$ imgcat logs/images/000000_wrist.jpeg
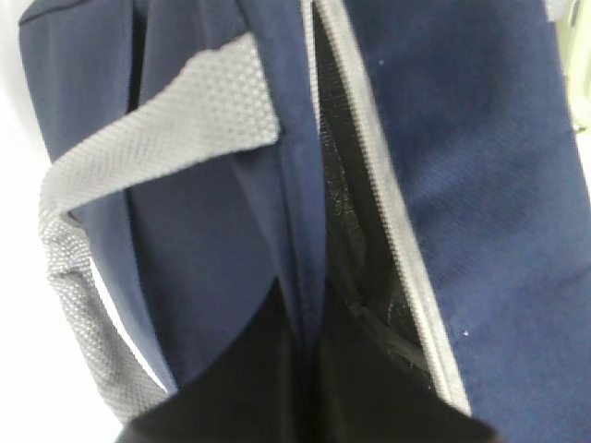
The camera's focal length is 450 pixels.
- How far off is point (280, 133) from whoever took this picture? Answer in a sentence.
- The distance between the lens and point (280, 133) is 9.3 cm.
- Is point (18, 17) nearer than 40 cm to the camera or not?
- yep
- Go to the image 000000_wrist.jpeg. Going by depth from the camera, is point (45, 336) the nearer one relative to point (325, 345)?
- nope
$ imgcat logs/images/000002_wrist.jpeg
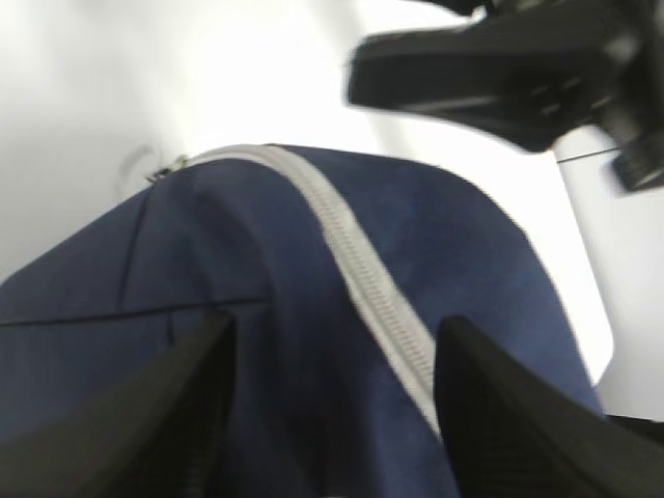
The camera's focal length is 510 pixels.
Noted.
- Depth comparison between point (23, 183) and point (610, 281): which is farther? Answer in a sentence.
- From the camera's viewpoint, the farther of point (23, 183) and point (610, 281) is point (610, 281).
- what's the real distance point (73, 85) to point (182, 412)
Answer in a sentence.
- The actual distance between point (73, 85) and point (182, 412) is close to 26.6 cm.
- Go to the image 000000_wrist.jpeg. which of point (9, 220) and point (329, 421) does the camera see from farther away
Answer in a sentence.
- For point (9, 220) versus point (329, 421), the deeper object is point (9, 220).
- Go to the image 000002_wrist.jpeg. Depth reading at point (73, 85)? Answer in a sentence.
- The distance between the lens and point (73, 85) is 29.0 cm.
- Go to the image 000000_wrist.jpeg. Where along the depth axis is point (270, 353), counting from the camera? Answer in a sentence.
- The distance between the camera and point (270, 353) comes out to 8.0 cm.
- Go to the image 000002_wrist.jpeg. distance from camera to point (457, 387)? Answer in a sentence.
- Point (457, 387) appears at a camera distance of 10.4 cm.
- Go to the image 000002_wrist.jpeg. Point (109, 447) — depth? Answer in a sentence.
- From where the picture was taken, point (109, 447) is about 6.4 cm away.
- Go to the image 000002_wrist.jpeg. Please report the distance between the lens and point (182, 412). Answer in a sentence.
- Relative to the camera, point (182, 412) sits at a depth of 8.1 cm.
